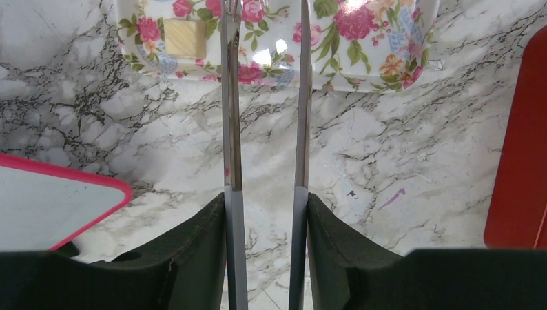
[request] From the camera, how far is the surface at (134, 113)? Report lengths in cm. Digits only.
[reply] 25
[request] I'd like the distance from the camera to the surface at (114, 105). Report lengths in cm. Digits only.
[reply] 25
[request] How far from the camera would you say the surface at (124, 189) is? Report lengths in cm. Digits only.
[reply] 23
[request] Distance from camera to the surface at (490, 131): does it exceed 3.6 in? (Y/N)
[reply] Y.
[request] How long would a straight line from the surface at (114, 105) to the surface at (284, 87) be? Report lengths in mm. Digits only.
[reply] 143
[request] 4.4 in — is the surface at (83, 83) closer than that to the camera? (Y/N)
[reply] N.
